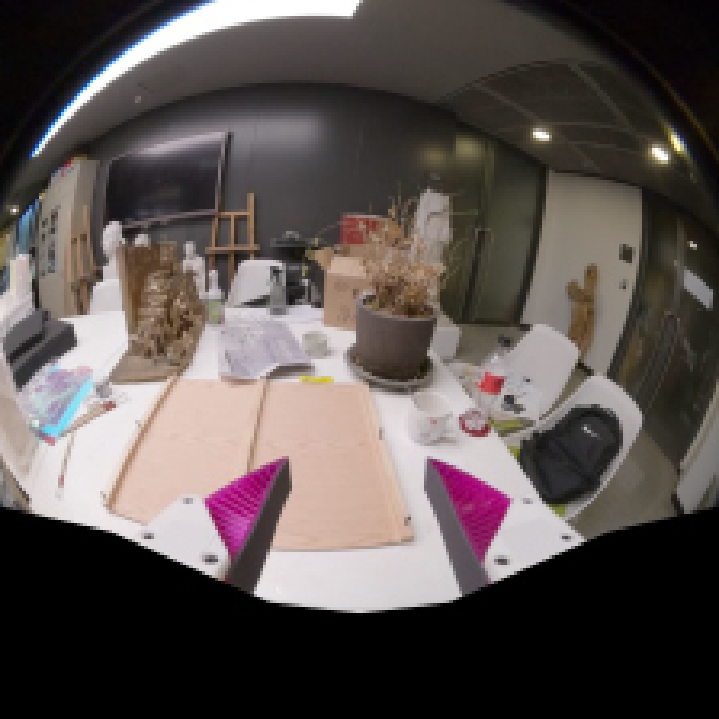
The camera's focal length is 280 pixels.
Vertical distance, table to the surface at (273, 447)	0 inches
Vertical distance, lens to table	17 inches
